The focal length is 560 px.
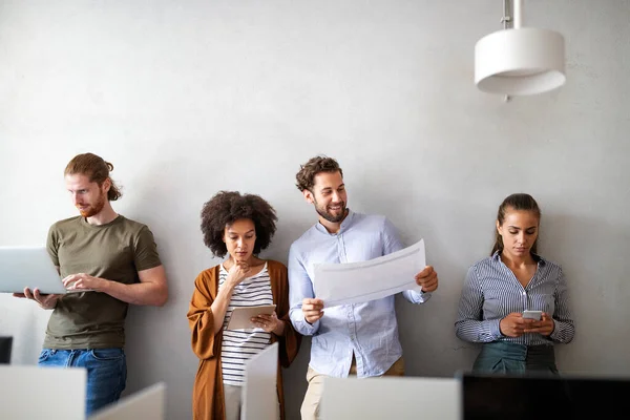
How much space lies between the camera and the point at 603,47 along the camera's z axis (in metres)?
3.01

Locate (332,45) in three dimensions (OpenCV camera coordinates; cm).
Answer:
(10, -95, 324)

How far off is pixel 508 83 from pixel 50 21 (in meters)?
2.91

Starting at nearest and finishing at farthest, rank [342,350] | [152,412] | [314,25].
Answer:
1. [152,412]
2. [342,350]
3. [314,25]

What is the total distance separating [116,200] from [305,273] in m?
1.29

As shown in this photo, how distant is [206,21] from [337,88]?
0.92 meters

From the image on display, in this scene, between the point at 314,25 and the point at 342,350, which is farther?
the point at 314,25

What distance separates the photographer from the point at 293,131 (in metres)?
3.26

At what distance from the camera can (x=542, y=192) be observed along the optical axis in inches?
118

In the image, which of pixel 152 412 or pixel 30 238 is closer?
pixel 152 412

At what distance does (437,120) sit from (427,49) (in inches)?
15.8

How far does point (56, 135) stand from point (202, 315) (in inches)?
62.7

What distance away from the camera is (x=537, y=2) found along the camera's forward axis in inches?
120

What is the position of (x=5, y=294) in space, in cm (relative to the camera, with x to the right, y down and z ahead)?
(-197, 54, 358)

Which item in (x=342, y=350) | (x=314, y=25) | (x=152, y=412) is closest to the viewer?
(x=152, y=412)

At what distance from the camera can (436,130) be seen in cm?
312

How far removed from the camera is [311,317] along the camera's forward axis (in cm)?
260

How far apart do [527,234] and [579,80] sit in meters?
0.92

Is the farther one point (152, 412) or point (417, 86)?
point (417, 86)

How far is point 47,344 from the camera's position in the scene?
121 inches

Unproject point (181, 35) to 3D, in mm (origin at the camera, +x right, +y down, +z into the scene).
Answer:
(-815, -1064, 3426)

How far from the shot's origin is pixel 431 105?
123 inches

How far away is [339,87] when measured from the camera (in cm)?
322
